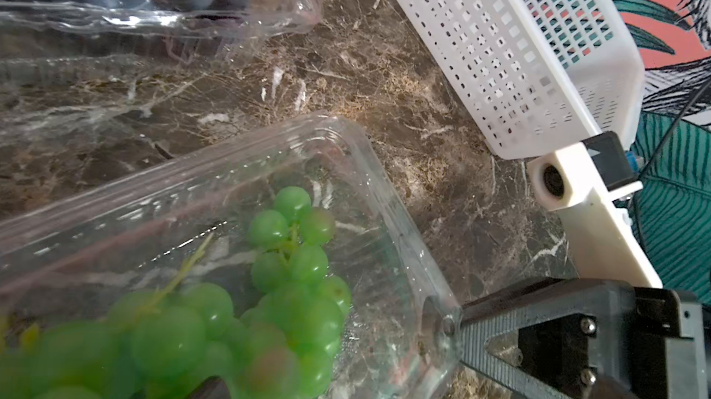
approach-axis distance from the gripper tips to the container seen at (x=45, y=268) - 5.0cm
sideways alignment to the container seen at (x=45, y=268) - 13.8cm left
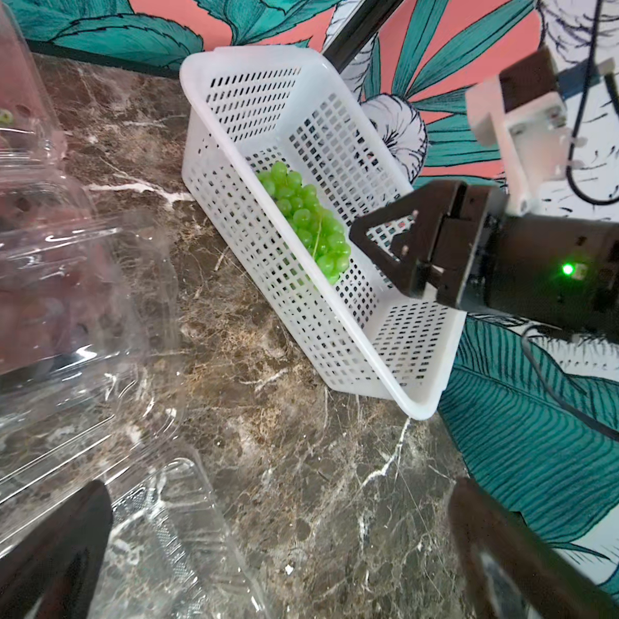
approach-axis distance from the gripper tips to the white basket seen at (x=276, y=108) - 40.3cm
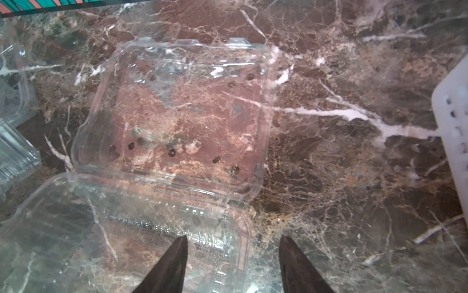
approach-axis distance from the gripper tips to the container seen at (x=169, y=148) - 9.1cm
